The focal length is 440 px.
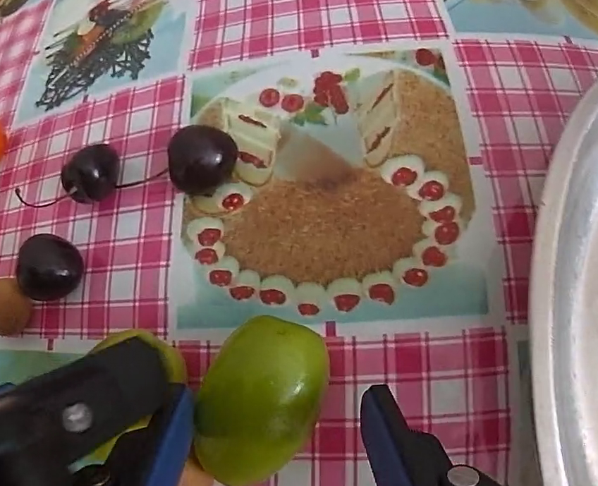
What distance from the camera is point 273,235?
16.0cm

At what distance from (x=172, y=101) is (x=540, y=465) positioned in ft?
0.660

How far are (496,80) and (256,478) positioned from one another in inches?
6.93

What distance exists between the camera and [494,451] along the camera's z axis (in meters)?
0.122

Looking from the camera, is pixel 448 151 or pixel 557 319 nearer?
pixel 557 319

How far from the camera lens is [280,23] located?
0.633 feet

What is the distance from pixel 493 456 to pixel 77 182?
189mm

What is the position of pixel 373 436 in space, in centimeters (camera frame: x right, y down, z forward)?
(1.9, 4.8, 10.0)

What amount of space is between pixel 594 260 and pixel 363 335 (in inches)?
3.59

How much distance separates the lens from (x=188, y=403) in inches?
4.28

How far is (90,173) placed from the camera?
16.2 cm

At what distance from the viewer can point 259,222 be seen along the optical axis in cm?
16.3

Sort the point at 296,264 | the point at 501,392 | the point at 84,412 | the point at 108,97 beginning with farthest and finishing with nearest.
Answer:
the point at 108,97
the point at 296,264
the point at 501,392
the point at 84,412

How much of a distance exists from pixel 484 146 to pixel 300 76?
0.270 feet

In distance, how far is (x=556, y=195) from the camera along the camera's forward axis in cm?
11.2

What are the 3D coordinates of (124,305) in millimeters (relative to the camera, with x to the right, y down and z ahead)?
(-70, 24, 163)

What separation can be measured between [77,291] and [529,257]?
7.13 inches

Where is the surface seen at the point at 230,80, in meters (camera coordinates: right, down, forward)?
(-0.030, -0.074, 0.186)

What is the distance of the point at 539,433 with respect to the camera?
0.307 ft

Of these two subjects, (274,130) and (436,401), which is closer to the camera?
(436,401)

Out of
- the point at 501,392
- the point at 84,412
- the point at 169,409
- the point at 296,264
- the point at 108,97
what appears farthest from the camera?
the point at 108,97

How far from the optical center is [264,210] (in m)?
0.164

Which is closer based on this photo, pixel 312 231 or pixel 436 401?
pixel 436 401
